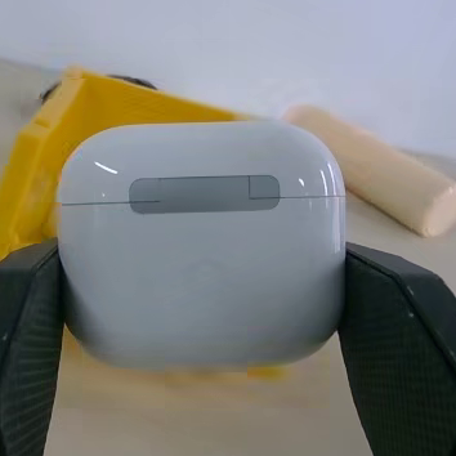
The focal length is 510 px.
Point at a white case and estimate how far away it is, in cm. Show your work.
Position in the image: (204, 244)
Endpoints: (59, 247), (344, 243)
Size in the image = sqrt((344 - 59)^2 + (247 - 243)^2) = 285 px
Actual size: about 5.0 cm
Distance = focal length * actual size / size in the image = 510 * 5.0 / 285 = 8.9 cm
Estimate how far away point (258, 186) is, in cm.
8.7
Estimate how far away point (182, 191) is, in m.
0.088
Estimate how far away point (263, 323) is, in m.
0.088
